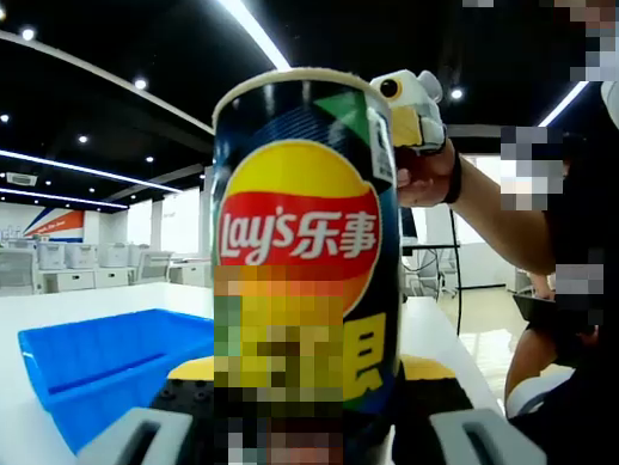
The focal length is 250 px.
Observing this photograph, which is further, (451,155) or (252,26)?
(252,26)

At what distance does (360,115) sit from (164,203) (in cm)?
662.8

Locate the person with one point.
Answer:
(589, 258)

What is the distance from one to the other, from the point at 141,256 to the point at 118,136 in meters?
2.501

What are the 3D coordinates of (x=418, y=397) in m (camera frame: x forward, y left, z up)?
(0.065, -0.036, -0.054)

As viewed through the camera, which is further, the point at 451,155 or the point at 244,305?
the point at 451,155

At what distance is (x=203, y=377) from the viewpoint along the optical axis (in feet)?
0.264

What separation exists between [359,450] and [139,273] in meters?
2.746

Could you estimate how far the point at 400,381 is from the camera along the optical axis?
7.7 cm

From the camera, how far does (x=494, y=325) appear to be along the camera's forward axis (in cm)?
202.8

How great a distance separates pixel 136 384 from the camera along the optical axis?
119 millimetres

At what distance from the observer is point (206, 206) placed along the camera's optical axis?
183.29 inches

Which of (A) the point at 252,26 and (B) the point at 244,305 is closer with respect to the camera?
(B) the point at 244,305

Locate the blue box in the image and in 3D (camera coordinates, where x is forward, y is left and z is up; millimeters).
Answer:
[112,360], at (212, 248, -158)

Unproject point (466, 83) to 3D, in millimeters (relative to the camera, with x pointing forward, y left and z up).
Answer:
(2328, -1991, 1922)

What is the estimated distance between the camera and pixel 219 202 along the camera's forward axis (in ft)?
0.239

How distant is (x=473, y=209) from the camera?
27.2 cm

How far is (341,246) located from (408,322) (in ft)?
1.615

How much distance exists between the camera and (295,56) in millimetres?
2189
